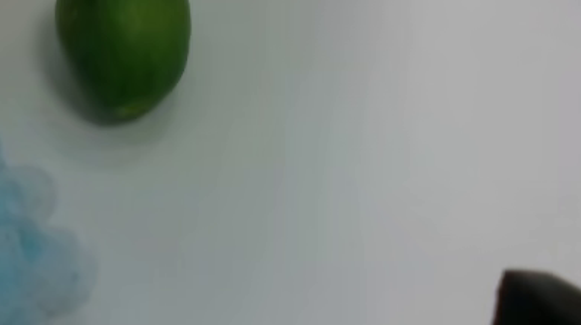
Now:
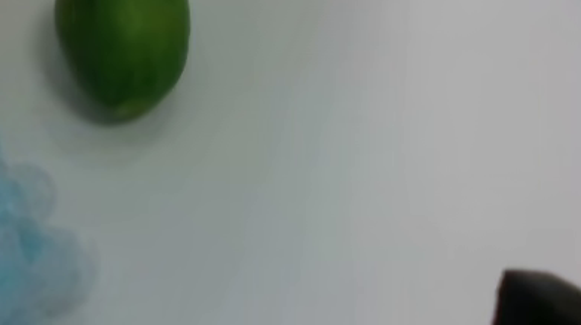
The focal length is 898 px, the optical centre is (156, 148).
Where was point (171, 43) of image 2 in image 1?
moved
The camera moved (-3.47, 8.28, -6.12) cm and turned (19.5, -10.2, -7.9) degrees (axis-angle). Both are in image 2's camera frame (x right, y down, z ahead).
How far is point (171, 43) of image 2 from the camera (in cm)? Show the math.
In image 1: it moved, so can't triangulate
Depth by eye: about 32.2 cm
